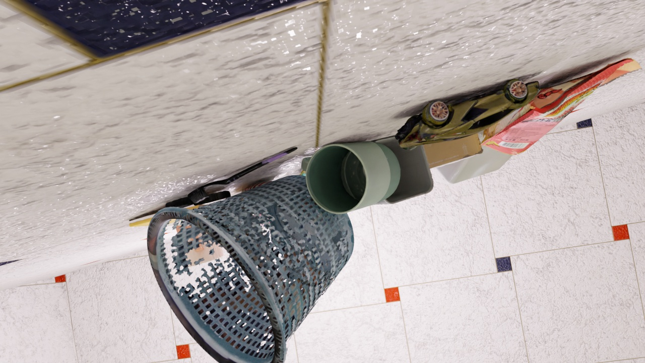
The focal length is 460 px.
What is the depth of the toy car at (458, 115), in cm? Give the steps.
Edges: (395, 135), (536, 96)
Real span ≈ 15.2 cm
Span in the image = sqrt((536 - 395)^2 + (135 - 96)^2) = 146 px
Distance from the camera = focal length * real span / span in the image = 460 * 15.2 / 146 = 47.9 cm
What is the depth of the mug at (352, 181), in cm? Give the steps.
Edges: (305, 176), (400, 176)
Real span ≈ 11.9 cm
Span in the image = 400 - 305 = 95 px
Distance from the camera = focal length * real span / span in the image = 460 * 11.9 / 95 = 57.6 cm
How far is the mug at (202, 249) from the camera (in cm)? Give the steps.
Edges: (186, 258), (221, 247)
Real span ≈ 7.5 cm
Span in the image = sqrt((221 - 186)^2 + (258 - 247)^2) = 37 px
Distance from the camera = focal length * real span / span in the image = 460 * 7.5 / 37 = 93.2 cm
